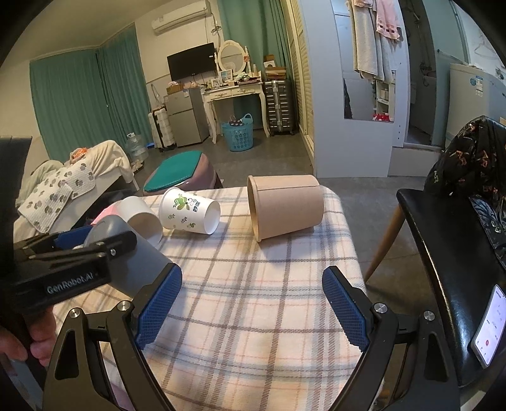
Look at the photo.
If the wrist camera rolled 180 degrees about its lens axis, on which side of the white cup at (182, 210) would the brown paper cup at (285, 204) appear, right or left? Format: JSON
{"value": "left"}
If the white cup at (182, 210) is to end up where the brown paper cup at (285, 204) is now, must it go left or right in the camera view? Format: JSON
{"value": "right"}
